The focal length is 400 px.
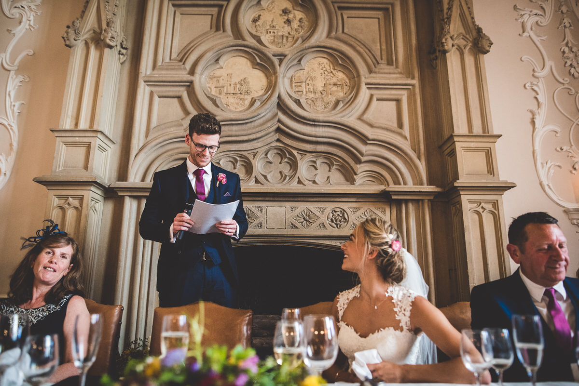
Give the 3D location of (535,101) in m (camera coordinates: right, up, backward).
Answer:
(2.29, 0.85, -3.73)

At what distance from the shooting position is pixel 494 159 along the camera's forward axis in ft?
10.8

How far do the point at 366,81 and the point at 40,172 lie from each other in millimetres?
3048

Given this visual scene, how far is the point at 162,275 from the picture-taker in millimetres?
2443

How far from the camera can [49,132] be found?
3.64m

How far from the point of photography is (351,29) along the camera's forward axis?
395cm

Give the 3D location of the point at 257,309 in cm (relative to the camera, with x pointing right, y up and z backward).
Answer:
(-31, -114, -395)

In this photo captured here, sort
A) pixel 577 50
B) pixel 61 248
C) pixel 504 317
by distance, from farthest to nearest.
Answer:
1. pixel 577 50
2. pixel 61 248
3. pixel 504 317

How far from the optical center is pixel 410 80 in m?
3.72

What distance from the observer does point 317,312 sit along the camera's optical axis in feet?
6.79

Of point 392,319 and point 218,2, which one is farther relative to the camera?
point 218,2

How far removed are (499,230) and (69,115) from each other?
366 centimetres

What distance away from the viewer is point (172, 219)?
2.55 m

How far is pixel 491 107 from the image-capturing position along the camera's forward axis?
147 inches

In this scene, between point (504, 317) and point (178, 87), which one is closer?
point (504, 317)

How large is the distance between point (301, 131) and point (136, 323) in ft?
6.96

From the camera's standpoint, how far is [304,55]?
3.84 m

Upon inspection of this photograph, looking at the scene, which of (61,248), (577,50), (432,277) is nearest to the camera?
(61,248)

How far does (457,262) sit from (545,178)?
1.20 m

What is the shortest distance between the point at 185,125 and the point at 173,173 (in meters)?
1.20

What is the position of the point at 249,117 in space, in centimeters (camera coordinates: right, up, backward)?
(-36, 68, -360)

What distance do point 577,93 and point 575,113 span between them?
213 mm

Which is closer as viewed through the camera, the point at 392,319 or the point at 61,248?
the point at 392,319
